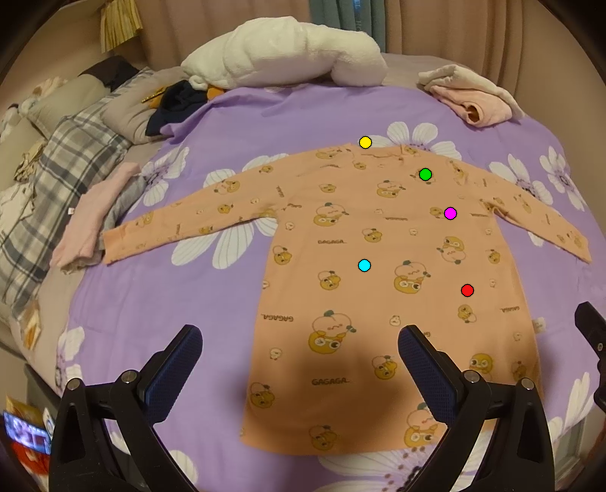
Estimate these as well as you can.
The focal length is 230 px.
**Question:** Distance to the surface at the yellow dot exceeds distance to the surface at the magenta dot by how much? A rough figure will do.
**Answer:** approximately 12cm

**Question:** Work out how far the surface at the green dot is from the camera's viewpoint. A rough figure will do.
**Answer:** approximately 36cm

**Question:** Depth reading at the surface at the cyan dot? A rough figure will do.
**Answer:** approximately 27cm

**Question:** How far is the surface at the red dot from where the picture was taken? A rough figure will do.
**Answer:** approximately 23cm

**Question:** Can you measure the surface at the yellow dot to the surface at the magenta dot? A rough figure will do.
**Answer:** approximately 23cm

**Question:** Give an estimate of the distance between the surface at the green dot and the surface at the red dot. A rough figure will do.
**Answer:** approximately 23cm

